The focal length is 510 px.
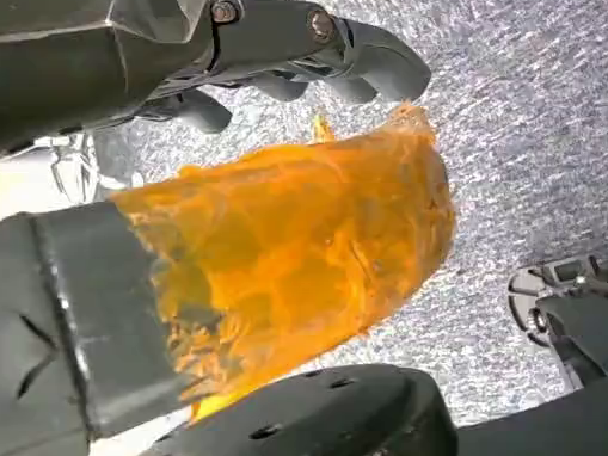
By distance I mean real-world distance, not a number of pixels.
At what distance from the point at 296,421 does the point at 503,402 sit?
0.57 m

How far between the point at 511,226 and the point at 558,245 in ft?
0.17

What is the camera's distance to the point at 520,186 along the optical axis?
1.838ft

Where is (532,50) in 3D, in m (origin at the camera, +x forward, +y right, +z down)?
(0.525, 0.234, -0.183)

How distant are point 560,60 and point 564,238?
18.1cm

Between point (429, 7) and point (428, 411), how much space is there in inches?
22.24

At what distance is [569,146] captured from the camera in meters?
0.52

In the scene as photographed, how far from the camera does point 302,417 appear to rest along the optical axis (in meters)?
0.14

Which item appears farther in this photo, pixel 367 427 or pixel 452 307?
pixel 452 307

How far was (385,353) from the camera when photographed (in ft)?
2.42

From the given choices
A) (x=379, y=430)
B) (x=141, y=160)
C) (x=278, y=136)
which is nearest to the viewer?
(x=379, y=430)

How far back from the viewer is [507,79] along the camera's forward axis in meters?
0.55

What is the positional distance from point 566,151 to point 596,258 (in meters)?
0.11

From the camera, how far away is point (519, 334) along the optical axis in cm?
59.4

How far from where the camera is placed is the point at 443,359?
669 millimetres

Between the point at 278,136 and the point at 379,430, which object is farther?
the point at 278,136

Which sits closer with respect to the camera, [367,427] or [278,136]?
[367,427]

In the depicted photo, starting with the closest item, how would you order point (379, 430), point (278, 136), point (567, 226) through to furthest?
point (379, 430)
point (567, 226)
point (278, 136)

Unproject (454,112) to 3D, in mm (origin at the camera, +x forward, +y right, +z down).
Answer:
(598, 175, -135)

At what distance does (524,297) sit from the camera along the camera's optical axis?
1.856 feet

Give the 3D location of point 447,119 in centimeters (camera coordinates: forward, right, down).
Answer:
(60.6, 16.9, -12.8)

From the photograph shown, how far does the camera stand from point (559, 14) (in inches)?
19.76

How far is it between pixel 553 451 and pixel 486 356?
0.49 meters
